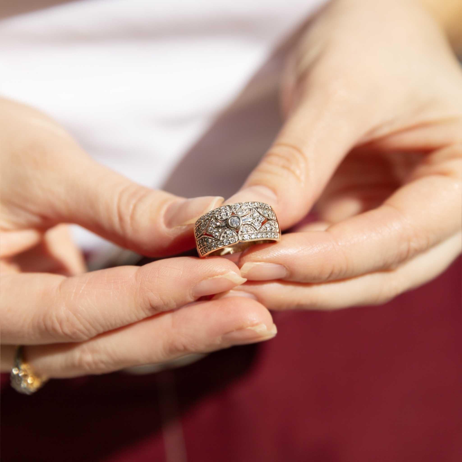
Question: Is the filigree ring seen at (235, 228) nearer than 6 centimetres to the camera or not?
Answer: nope

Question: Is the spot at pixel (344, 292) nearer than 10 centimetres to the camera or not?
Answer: nope

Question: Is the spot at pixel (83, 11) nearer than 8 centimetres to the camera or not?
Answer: nope

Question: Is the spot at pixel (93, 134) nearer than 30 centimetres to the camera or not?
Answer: yep

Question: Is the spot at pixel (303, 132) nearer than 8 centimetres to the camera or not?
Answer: nope

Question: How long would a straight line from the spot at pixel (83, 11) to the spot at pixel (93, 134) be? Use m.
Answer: 0.044

